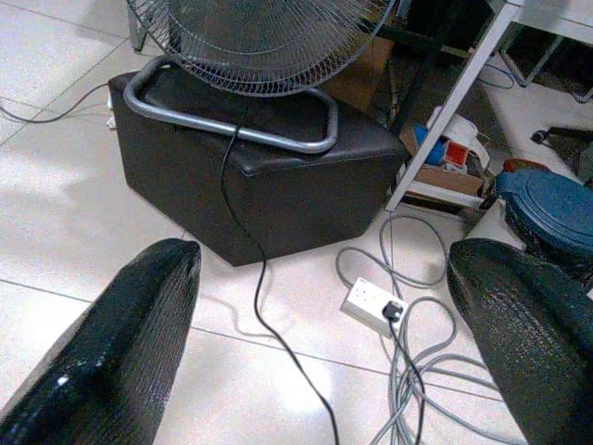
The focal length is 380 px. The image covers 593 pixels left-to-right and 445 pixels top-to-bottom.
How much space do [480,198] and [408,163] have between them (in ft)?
0.759

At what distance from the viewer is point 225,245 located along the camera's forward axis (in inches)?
33.77

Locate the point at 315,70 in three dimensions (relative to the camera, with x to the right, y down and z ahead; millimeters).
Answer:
(34, -257, 651)

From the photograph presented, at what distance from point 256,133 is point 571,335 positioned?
0.668 meters

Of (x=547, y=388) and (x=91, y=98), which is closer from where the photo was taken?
(x=547, y=388)

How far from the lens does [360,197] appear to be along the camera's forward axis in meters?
0.898

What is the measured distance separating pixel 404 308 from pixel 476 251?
83.8cm

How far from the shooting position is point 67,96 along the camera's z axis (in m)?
1.148

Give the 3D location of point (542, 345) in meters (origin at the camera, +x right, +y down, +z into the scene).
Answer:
(0.045, 0.023, 0.068)

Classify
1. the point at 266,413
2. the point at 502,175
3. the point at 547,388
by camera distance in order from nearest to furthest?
the point at 547,388 → the point at 266,413 → the point at 502,175

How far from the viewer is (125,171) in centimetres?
93.1

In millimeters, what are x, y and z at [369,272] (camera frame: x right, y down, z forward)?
(190, 138, 976)

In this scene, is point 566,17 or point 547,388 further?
point 566,17

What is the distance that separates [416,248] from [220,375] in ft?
2.036

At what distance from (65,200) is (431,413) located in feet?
3.182

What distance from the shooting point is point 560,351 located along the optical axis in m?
0.064

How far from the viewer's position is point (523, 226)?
31.33 inches

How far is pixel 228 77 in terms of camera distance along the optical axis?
0.690m

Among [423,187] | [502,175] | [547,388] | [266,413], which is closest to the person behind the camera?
[547,388]

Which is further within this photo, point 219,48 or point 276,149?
point 276,149

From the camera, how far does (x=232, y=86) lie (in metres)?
0.709

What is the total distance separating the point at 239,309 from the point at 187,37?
1.809 ft

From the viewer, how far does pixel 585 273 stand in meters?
0.773
